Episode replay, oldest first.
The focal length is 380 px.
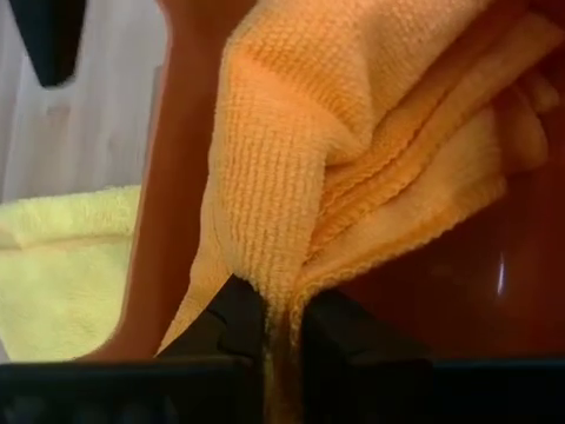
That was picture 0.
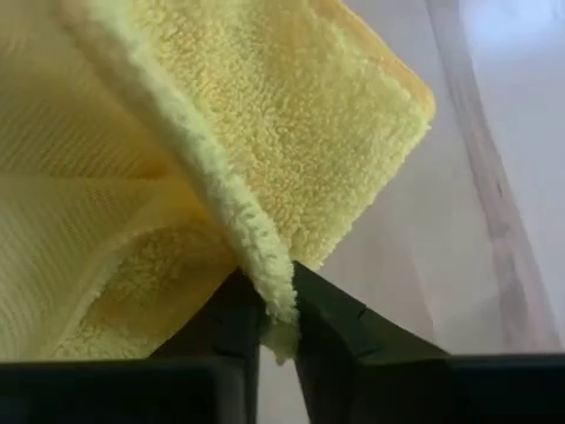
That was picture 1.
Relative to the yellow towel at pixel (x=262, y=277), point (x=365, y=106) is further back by 0.022m.
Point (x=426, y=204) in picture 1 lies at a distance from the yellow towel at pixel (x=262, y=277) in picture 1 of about 0.083m.
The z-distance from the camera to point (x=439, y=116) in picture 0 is 0.100m.
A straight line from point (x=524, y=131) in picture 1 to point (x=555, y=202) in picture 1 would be 0.035m long.
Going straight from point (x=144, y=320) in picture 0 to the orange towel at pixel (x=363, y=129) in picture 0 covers 0.101m.
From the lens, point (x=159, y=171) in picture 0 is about 0.135m away.
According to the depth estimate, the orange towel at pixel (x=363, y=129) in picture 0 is 0.089m from the camera.
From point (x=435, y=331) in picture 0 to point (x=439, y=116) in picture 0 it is 0.077m.
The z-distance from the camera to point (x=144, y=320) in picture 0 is 0.135m.
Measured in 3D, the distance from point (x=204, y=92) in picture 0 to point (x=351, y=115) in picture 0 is 0.076m.
